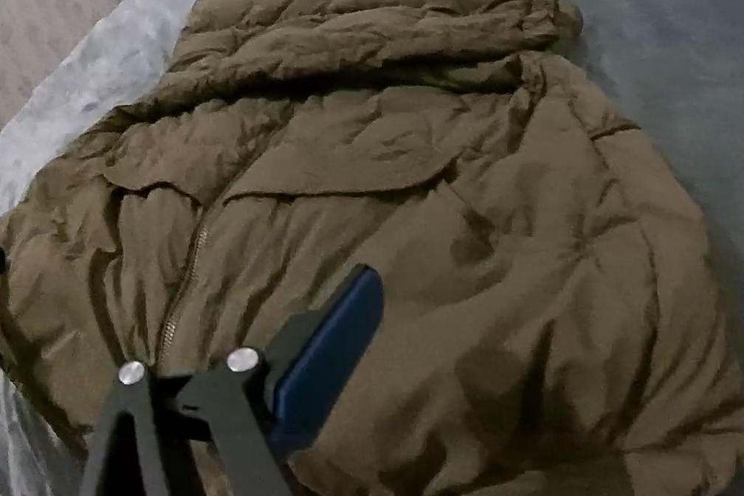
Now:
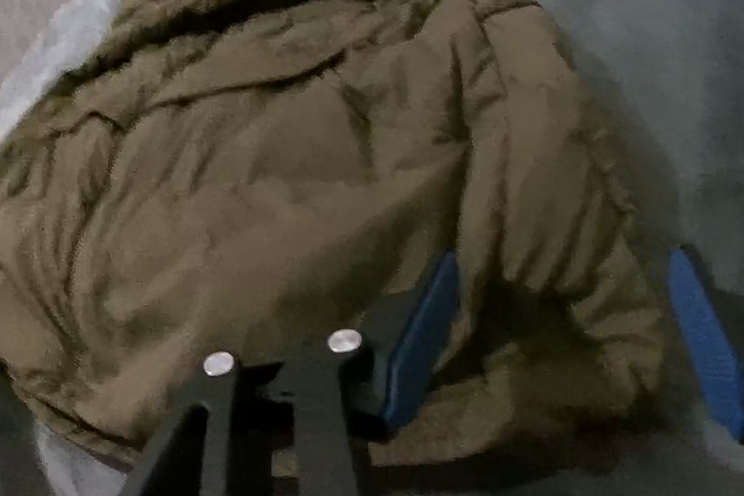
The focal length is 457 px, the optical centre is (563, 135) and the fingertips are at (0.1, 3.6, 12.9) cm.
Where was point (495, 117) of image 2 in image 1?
[627, 237]
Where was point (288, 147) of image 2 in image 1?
[416, 271]
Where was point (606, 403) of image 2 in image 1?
[709, 483]
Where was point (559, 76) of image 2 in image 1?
[687, 207]
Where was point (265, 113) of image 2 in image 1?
[383, 228]
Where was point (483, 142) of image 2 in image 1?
[615, 258]
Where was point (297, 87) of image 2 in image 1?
[414, 201]
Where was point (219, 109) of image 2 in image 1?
[330, 216]
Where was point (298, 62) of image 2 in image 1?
[407, 170]
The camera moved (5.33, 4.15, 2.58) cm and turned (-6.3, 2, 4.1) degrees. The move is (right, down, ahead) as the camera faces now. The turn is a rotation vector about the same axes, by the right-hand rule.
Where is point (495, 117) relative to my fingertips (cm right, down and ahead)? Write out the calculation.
In image 1: (627, 237)
Lens distortion: small
Without the rotation = (627, 237) rotated by (6.3, -2, -4.1) degrees = (615, 181)
Disparity in x = 615 − 495 = 120 px
Pixels from centre = 615 − 563 = 52 px
Depth = (focal length × move right − pixels from centre × move ahead) ÷ disparity = (457 × 5.33 − 52 × 2.58) ÷ 120 = (2435.81 − 134.16) ÷ 120 = 2301.65 ÷ 120 = 19.2 cm
Right of the camera = (x − centre x) × depth ÷ focal length = (495 − 563) × 19.2 ÷ 457 = -2.9 cm
Down from the camera = (y − centre y) × depth ÷ focal length = (117 − 135) × 19.2 ÷ 457 = -0.8 cm
Offset = (right, down, depth) − fingertips = (-2.9, -0.8, 19.2) − (0.1, 3.6, 12.9) = (-3.0, -4.4, 6.3) cm
Is that point where the fingertips would close? no
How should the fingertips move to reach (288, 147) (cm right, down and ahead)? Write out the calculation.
In image 1: (416, 271)
Lens distortion: too large to triangulate
Estimated depth ≈ 17.5 cm
Right of the camera ≈ -12.1 cm
Down from the camera ≈ 0.5 cm
Offset = (right, down, depth) − fingertips = (-12.1, 0.5, 17.5) − (0.1, 3.6, 12.9) = (-12.2, -3.1, 4.6) cm
Is that point where the fingertips would close? no
